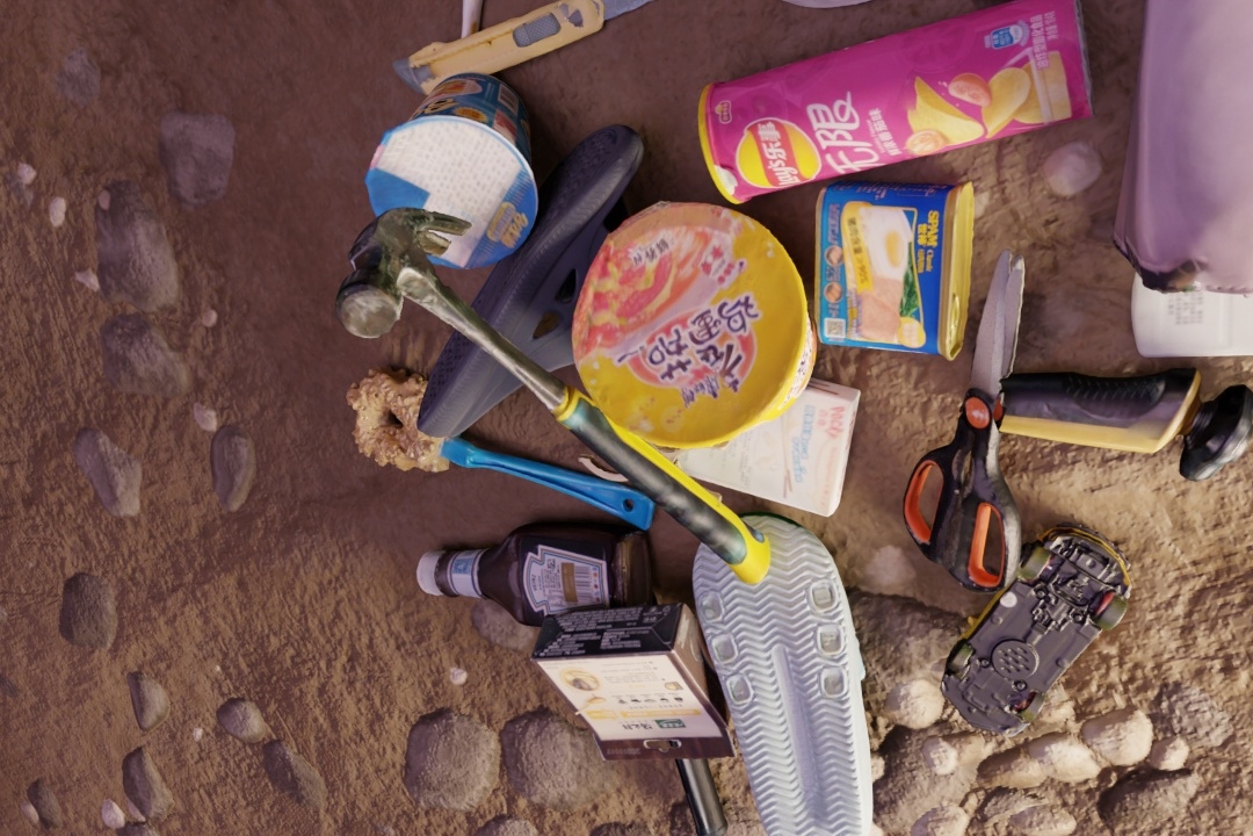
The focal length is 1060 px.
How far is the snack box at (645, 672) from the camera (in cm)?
76.5
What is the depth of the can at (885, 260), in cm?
63.4
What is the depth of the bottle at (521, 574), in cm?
81.5
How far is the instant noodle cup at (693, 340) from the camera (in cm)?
64.3
